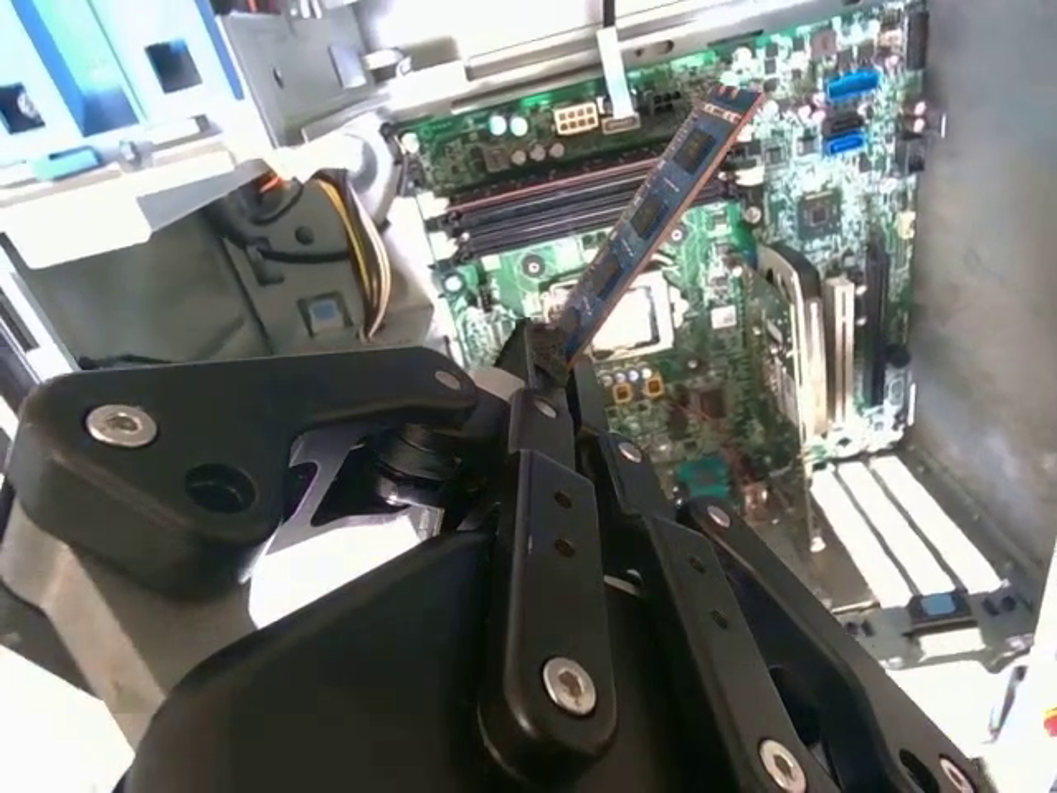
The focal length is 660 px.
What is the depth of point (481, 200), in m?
0.32
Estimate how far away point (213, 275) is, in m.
0.33
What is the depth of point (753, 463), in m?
0.40
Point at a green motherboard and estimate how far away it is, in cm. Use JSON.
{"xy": [735, 367], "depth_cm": 37.1}
